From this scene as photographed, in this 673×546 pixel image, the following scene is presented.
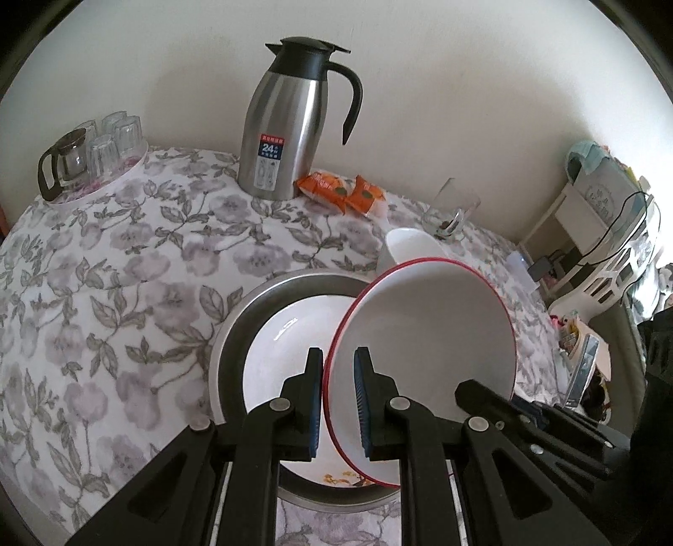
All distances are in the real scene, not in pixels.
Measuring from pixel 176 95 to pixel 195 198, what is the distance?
0.28 metres

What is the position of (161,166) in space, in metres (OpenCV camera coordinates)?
(-0.343, -0.241, 0.382)

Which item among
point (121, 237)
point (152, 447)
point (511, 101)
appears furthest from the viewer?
point (511, 101)

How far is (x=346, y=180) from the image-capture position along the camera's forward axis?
510mm

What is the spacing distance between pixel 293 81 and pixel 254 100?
0.220 feet

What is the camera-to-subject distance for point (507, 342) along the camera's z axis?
123 mm

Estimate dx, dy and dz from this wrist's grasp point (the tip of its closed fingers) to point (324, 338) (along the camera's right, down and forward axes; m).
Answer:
(-0.011, 0.013, 0.117)

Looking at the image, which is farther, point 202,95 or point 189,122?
point 189,122

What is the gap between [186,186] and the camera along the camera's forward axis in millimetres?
369

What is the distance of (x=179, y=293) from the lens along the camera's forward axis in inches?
10.36

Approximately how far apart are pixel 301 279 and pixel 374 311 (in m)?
0.12

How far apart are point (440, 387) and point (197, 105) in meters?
0.62

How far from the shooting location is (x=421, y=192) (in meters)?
0.58

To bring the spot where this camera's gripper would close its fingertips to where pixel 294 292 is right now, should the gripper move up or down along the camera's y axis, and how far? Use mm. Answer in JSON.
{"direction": "up", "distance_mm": 31}

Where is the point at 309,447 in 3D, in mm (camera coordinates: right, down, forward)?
(-8, 46, 64)

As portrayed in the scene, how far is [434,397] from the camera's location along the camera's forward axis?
0.503 ft

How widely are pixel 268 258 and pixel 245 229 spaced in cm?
6.0

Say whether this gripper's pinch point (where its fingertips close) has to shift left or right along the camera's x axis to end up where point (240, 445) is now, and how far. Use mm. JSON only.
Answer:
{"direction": "left", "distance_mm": 25}

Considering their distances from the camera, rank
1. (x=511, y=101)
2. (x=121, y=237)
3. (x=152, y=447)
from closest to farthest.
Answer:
1. (x=152, y=447)
2. (x=121, y=237)
3. (x=511, y=101)

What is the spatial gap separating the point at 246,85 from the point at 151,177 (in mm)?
257

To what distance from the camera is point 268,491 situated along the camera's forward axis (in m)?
0.04

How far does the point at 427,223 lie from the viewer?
49.2 centimetres

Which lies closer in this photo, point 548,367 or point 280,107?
point 280,107

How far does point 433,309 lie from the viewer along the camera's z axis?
0.15 meters

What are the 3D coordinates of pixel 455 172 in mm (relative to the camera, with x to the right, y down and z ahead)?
(292, -283, 536)

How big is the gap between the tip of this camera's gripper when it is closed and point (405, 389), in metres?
0.06

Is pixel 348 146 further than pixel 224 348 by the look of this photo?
Yes
